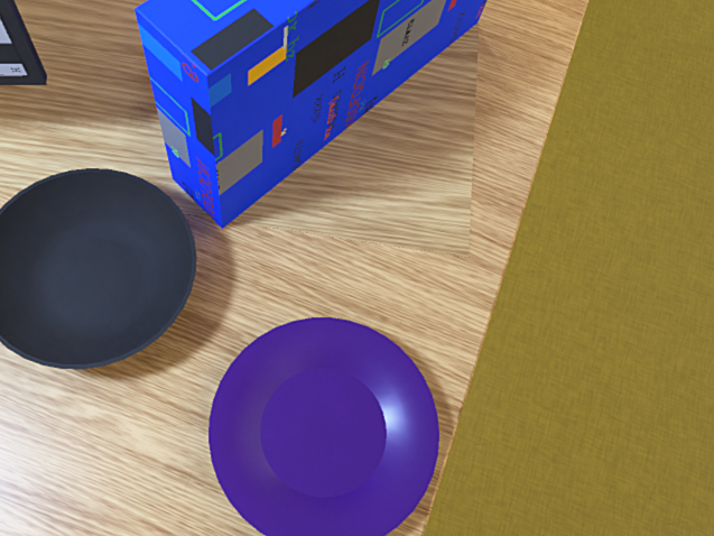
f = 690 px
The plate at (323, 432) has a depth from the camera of 19 in.
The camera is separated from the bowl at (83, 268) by 20 in.
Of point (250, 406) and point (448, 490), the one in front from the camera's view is point (250, 406).
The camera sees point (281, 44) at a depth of 15 in.
